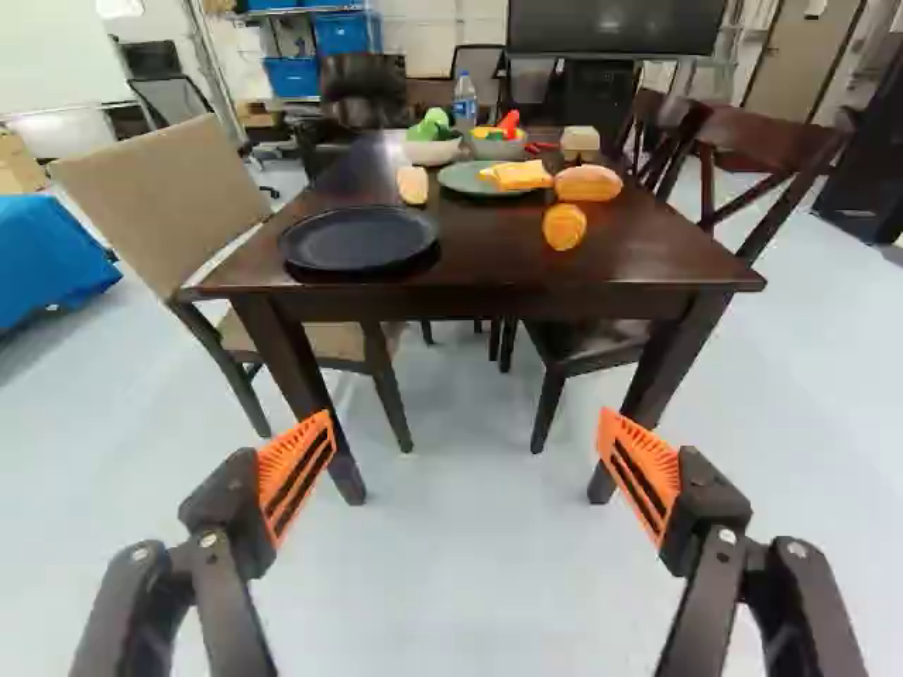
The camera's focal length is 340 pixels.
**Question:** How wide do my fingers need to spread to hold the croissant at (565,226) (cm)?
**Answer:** 6.7cm

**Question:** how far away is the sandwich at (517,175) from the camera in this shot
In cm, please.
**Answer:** 70.9cm

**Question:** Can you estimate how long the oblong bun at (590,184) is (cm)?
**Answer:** 13.3cm

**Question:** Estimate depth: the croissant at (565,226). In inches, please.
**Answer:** 20.2in

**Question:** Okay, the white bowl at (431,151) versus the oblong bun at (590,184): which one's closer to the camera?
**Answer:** the oblong bun

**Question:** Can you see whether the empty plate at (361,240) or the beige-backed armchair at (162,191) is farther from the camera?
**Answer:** the beige-backed armchair

